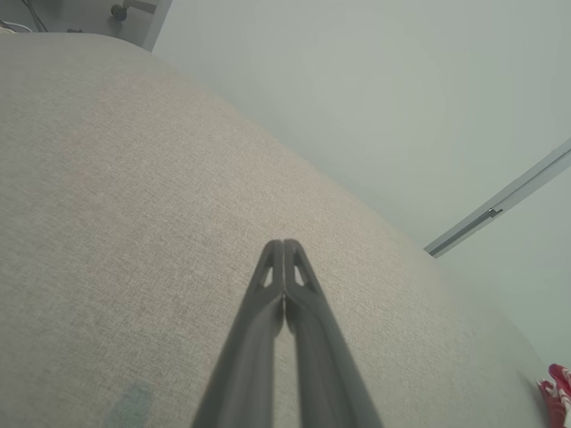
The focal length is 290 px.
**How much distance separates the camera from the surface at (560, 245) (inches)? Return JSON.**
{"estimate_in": 32.3}

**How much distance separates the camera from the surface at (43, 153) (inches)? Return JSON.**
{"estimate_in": 7.8}

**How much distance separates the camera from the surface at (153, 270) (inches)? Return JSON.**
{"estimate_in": 7.4}

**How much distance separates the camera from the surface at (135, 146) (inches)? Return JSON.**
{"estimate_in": 10.0}

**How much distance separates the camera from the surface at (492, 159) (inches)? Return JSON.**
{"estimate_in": 29.5}

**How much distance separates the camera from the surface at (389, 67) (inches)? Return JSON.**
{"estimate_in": 26.7}

